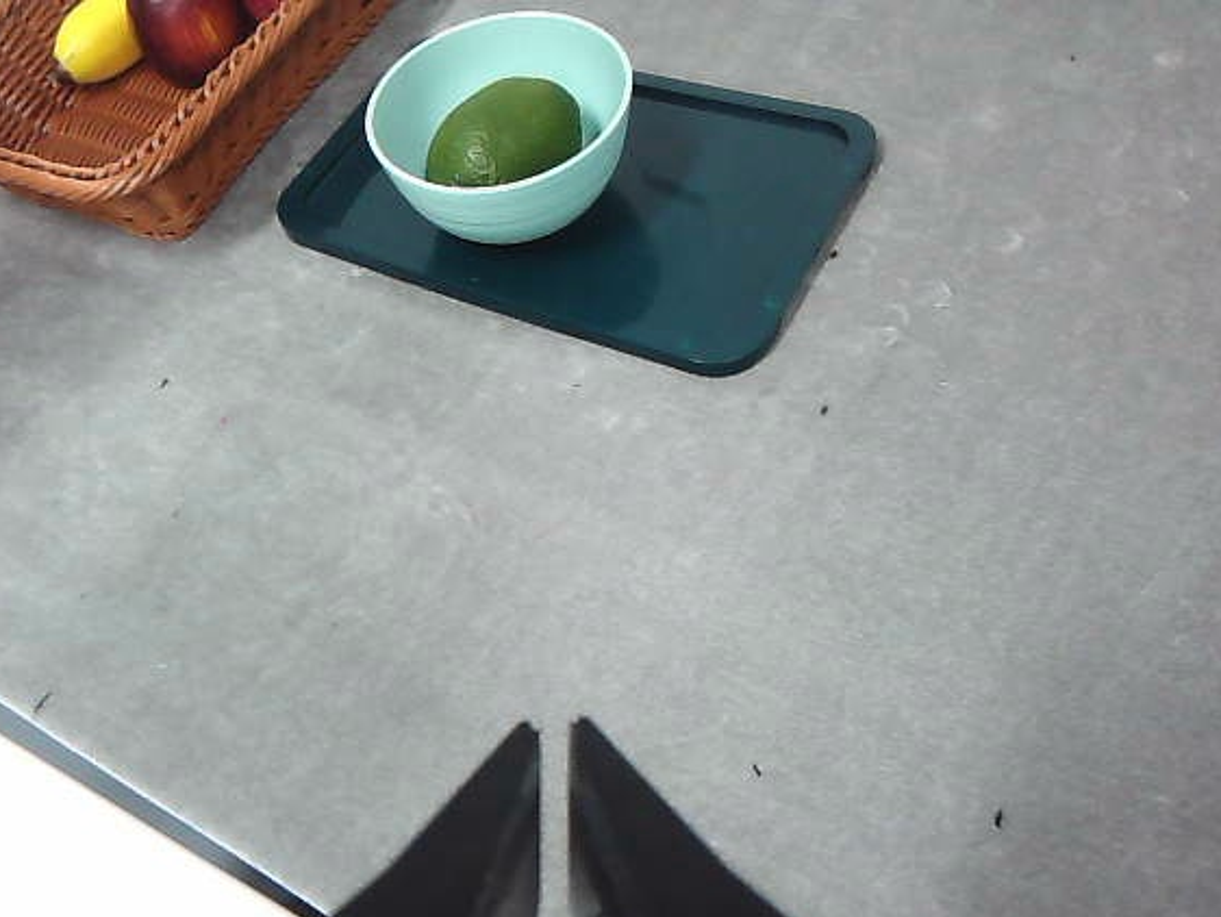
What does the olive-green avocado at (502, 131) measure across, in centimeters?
6.4 centimeters wide.
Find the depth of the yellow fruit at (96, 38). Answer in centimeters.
Maybe 55.0 centimeters.
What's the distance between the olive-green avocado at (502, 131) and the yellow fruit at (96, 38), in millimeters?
Around 279 millimeters.
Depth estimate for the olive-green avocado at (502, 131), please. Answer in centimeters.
I'd estimate 43.2 centimeters.
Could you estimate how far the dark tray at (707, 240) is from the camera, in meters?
Somewhere near 0.451 meters.
